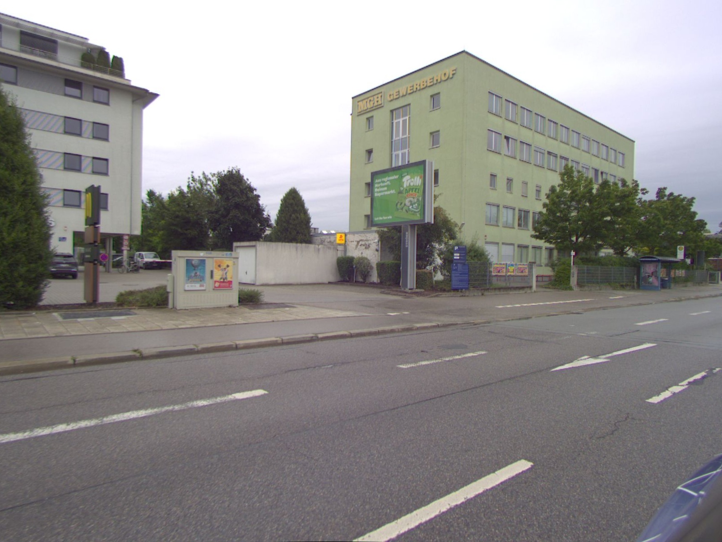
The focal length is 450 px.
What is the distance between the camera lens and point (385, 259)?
26838 millimetres

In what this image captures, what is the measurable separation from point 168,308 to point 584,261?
92.8ft

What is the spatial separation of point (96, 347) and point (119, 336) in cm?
99

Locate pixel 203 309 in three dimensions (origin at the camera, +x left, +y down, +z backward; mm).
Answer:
(4498, 1044, -12487)

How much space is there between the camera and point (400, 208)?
71.9 feet

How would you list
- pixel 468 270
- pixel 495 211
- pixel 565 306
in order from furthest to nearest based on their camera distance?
1. pixel 495 211
2. pixel 468 270
3. pixel 565 306

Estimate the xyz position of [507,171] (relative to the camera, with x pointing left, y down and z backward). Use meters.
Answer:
(-13.70, -8.96, -42.89)

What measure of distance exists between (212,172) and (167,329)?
34903 mm

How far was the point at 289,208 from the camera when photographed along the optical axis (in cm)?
3086

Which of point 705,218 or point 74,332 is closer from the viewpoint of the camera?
point 74,332

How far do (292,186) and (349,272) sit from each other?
819 cm

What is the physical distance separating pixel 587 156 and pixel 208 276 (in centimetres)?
5346

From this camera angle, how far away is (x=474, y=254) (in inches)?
908

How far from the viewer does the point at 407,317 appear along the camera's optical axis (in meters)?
13.4

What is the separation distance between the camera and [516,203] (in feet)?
145

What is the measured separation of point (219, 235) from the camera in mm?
34719

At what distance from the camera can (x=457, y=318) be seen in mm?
14050

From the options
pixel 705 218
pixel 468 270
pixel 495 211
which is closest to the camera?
pixel 468 270

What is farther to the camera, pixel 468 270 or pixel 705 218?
pixel 705 218

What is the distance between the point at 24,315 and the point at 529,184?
4435 centimetres

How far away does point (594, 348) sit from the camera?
9.19m

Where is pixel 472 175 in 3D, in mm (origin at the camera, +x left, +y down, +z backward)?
(-9493, -7926, -39124)

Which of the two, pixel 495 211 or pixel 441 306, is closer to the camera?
pixel 441 306
